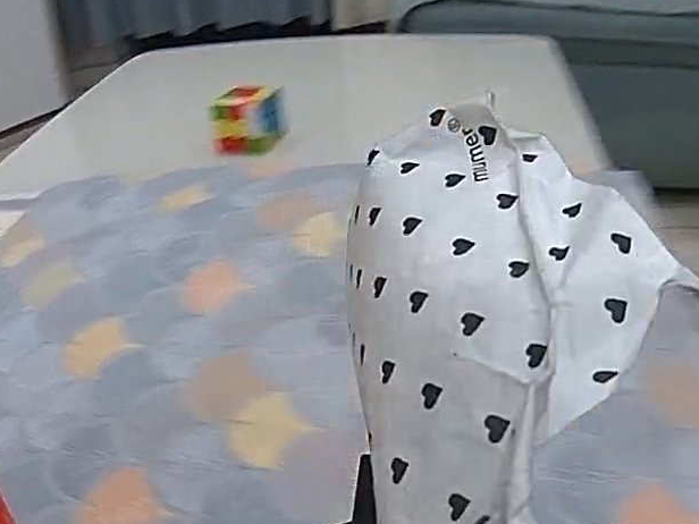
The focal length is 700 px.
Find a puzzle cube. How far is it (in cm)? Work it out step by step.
Pixel: (246, 117)
Edges: (212, 124), (281, 116)
Size in pixels = √((281 - 212)² + (124 - 116)²) = 69 px
Physical size ≈ 7.1 cm
Distance = focal length × physical size / size in pixels = 700 × 7.1 / 69 = 72.0 cm
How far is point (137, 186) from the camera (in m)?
0.614
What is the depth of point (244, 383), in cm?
39.8
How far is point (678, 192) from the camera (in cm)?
140.3
